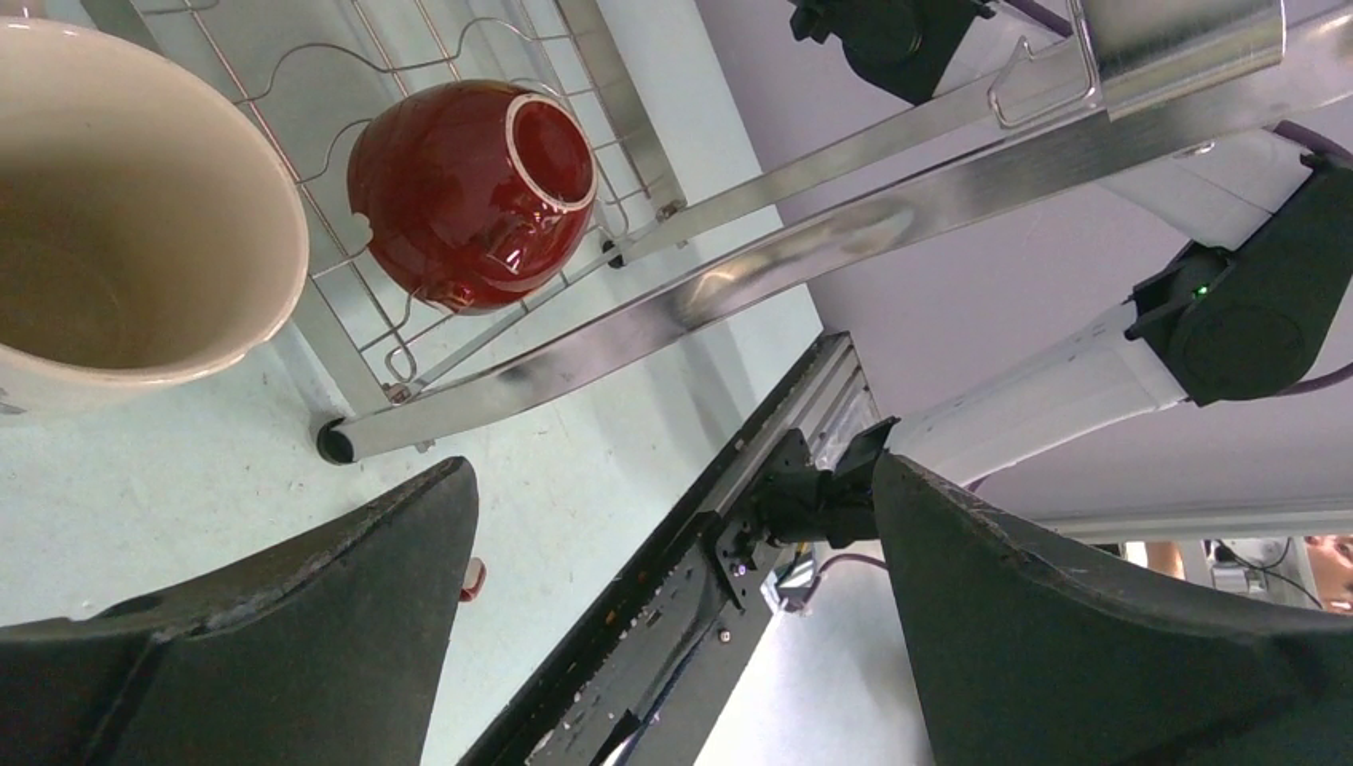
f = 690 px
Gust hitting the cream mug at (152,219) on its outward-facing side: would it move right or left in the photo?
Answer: right
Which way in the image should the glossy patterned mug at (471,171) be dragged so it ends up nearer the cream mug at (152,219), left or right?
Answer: left
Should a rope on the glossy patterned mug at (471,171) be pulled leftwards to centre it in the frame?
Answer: no
